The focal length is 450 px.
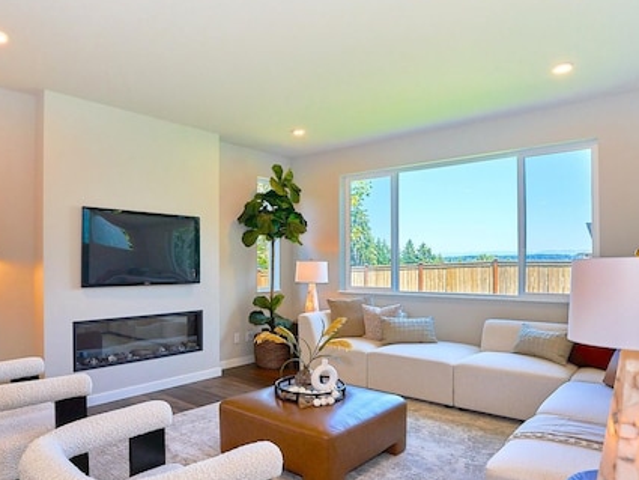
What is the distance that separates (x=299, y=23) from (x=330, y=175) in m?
3.35

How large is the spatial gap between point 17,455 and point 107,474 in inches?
30.0

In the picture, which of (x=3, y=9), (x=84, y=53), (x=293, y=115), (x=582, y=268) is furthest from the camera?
(x=293, y=115)

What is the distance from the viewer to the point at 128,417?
1.69 meters

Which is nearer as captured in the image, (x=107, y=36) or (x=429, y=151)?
(x=107, y=36)

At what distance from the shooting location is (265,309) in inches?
221

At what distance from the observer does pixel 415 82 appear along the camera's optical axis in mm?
3717

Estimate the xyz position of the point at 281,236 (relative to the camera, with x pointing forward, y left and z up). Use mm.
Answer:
(5687, 493, 35)

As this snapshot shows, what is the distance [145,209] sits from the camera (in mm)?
4391

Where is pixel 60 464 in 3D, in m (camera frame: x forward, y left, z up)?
(1.15, 0.70, -0.61)

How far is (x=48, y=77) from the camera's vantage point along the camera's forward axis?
3.44 m

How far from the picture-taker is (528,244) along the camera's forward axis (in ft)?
15.1

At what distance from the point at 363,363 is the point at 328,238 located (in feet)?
6.68

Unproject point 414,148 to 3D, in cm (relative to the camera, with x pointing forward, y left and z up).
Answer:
(532, -108, 106)

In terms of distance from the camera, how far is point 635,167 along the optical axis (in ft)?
13.2

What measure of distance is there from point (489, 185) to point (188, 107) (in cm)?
319

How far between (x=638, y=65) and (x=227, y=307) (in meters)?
4.54

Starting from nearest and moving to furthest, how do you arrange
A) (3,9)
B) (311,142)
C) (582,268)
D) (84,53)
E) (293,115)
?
(582,268) < (3,9) < (84,53) < (293,115) < (311,142)

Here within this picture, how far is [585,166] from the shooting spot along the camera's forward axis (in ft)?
14.3

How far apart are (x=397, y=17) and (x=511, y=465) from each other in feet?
8.00

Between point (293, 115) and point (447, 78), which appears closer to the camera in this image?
point (447, 78)

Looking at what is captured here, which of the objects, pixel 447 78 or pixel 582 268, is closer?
pixel 582 268

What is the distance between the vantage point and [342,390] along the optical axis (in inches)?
118
